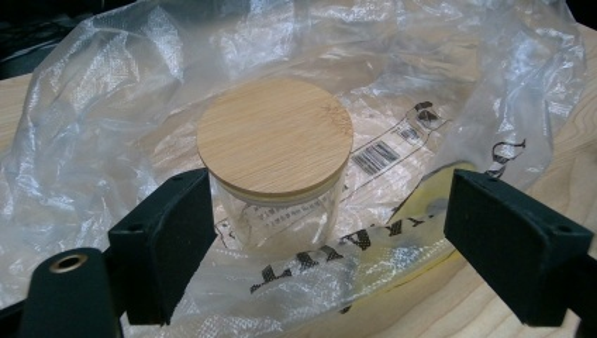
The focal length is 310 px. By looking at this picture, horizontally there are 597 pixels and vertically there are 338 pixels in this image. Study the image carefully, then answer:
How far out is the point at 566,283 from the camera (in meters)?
0.065

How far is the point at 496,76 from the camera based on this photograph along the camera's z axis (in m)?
0.233

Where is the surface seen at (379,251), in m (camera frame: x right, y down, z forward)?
(0.034, 0.035, 0.128)

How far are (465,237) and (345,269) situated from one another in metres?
0.050

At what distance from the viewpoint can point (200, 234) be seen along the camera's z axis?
0.088m

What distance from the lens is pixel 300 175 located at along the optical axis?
0.121 meters

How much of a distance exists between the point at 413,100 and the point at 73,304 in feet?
1.023

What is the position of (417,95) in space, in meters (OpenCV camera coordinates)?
(0.121, -0.075, 0.310)

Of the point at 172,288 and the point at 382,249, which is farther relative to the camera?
the point at 382,249

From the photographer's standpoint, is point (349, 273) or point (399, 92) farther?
point (399, 92)

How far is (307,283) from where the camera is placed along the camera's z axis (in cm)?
12.0

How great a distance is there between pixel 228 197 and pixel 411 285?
0.476 feet

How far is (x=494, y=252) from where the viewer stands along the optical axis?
0.077 metres

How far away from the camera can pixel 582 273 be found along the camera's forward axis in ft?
0.205

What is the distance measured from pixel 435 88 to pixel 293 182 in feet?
0.846

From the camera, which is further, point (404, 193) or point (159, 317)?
point (404, 193)

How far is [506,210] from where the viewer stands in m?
0.074
